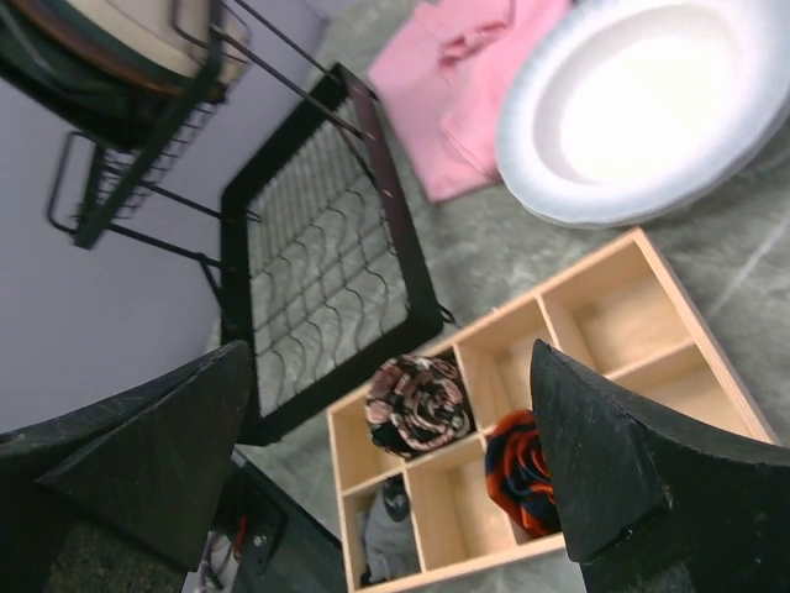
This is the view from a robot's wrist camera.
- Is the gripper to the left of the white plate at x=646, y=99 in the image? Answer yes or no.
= yes
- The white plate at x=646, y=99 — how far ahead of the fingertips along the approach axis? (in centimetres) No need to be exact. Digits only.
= 27
